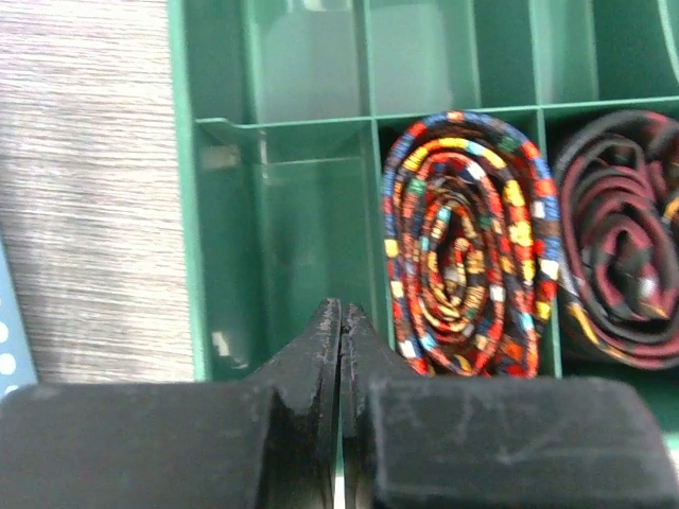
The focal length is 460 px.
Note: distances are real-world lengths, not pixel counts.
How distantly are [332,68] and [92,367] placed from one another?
0.621ft

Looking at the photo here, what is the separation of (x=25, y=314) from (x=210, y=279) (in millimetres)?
141

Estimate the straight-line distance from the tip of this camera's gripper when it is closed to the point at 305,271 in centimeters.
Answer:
7.4

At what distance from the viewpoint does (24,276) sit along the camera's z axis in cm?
22.8

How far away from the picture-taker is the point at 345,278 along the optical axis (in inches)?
8.68

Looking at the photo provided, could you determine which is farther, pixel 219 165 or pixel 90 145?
pixel 90 145

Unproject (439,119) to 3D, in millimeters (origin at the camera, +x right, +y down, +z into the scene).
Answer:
(34, -45, 152)

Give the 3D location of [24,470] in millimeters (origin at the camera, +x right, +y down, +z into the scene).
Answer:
(-21, 15, 31)

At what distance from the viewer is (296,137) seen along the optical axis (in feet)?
0.587

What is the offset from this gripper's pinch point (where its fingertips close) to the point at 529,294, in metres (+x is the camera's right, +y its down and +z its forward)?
(0.064, -0.005, 0.003)

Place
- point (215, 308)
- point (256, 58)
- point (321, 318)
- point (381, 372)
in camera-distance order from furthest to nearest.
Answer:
point (256, 58) > point (215, 308) > point (321, 318) > point (381, 372)

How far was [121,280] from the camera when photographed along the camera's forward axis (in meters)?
0.227

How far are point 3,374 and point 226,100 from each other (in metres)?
0.155

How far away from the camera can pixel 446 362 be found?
16.0 cm

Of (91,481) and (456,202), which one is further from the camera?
(456,202)

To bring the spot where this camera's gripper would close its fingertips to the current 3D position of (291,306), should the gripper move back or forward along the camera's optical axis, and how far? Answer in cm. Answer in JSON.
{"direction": "forward", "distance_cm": 7.3}

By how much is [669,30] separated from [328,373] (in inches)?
7.51

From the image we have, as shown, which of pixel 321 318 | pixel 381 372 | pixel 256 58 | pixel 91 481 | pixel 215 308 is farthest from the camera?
pixel 256 58

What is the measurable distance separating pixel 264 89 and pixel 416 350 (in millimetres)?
147

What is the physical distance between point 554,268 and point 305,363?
3.75 inches

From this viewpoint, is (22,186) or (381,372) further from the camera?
(22,186)

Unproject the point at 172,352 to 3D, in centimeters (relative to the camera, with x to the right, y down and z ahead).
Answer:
(-8.2, 4.9, 22.7)

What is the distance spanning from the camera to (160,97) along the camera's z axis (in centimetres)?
22.6

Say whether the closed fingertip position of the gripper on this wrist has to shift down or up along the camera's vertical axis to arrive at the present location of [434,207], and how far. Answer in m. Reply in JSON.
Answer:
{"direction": "up", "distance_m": 0.035}

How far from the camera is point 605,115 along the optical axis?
0.161 m

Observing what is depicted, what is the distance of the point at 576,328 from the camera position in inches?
6.05

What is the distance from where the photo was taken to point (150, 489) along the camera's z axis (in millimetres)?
30
